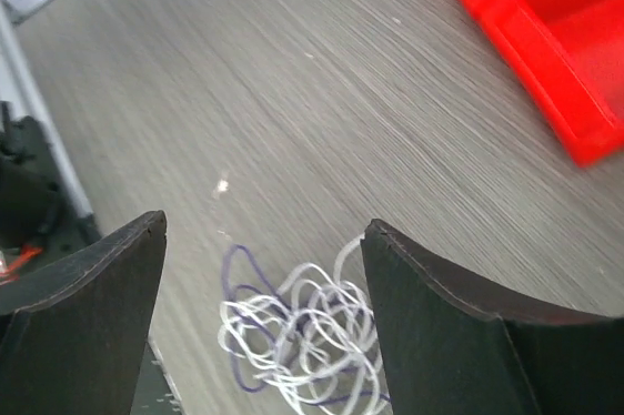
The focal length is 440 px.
Q1. Still short of the red divided bin seen at (536, 30) after the jaws advance 19 cm straight ahead? Return JSON.
A1. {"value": false}

Q2. Sideways adjustment for the red divided bin seen at (536, 30), in cm? Return JSON. Use signs: + is right.
A2. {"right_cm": 16.0}

